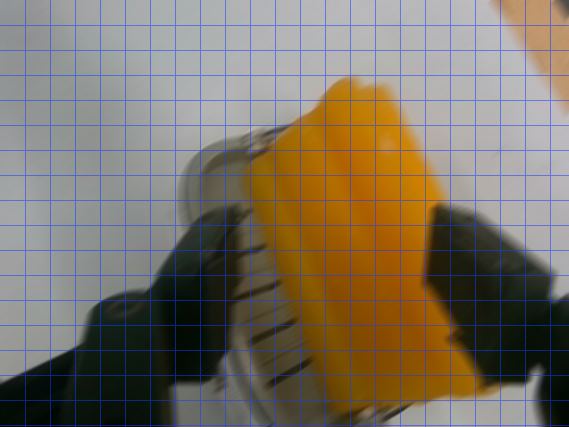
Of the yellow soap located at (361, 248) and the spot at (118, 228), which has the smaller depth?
the yellow soap located at (361, 248)
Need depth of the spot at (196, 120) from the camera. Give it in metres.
0.222 meters
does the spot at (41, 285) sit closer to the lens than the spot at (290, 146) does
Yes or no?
no
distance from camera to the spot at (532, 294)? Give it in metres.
0.067 meters
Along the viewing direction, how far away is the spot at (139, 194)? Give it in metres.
0.211 meters
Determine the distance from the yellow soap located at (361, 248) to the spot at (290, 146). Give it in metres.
0.051 meters
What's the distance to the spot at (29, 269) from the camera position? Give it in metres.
0.202 meters
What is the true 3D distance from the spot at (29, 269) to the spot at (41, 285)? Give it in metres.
0.011 meters
